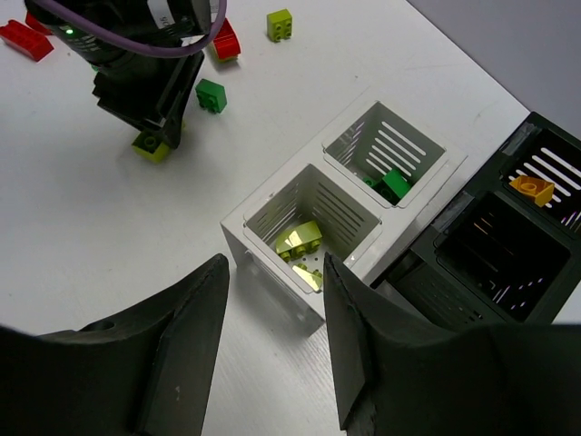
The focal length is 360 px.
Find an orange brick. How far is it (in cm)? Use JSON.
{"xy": [531, 188], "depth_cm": 35.1}
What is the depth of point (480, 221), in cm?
31.7
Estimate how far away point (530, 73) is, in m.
0.46
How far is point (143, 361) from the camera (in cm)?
6.4
